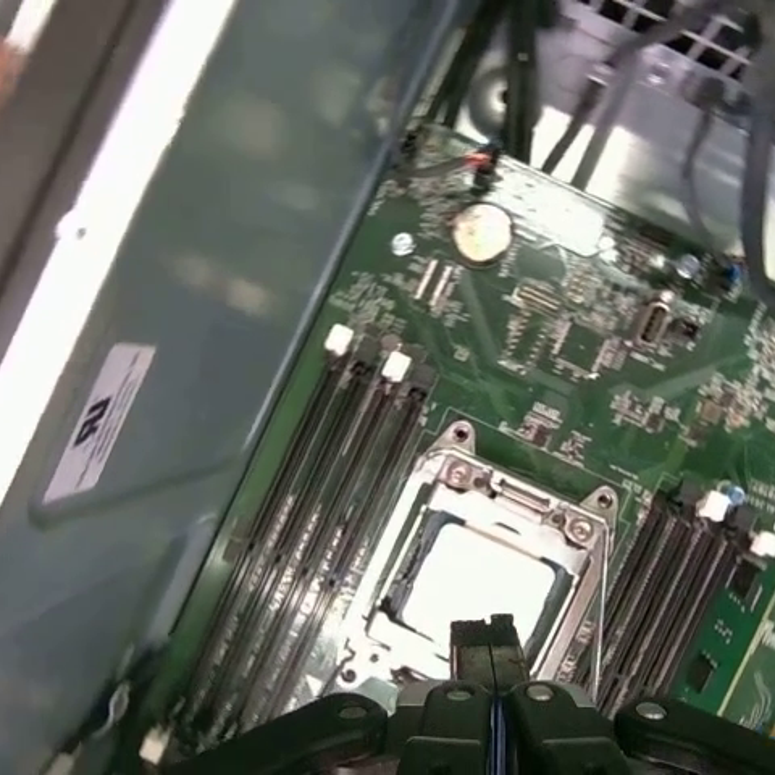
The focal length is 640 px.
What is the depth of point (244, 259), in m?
0.146
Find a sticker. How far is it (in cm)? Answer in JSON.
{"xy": [99, 423], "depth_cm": 11.4}
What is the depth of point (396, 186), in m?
0.224
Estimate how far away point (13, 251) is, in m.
0.074
